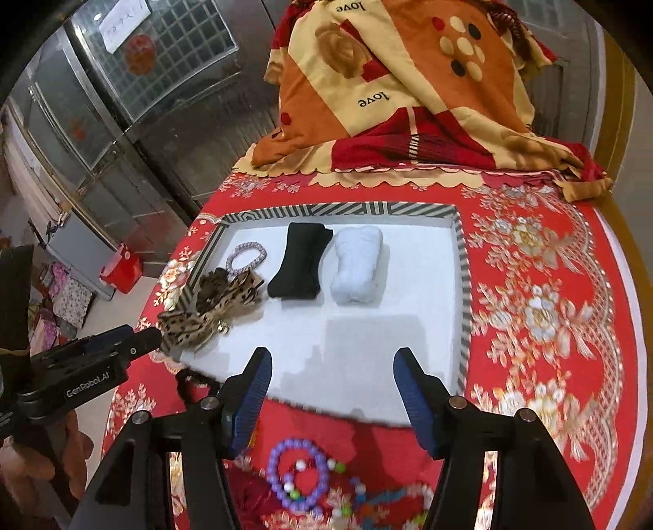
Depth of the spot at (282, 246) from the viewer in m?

0.332m

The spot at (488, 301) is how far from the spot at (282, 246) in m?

0.262m

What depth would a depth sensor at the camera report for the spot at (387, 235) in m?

0.294m

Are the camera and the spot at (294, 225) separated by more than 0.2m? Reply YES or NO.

YES

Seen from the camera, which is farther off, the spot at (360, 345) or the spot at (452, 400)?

the spot at (360, 345)

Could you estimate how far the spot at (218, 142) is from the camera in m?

0.733m

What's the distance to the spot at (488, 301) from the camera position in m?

0.222m

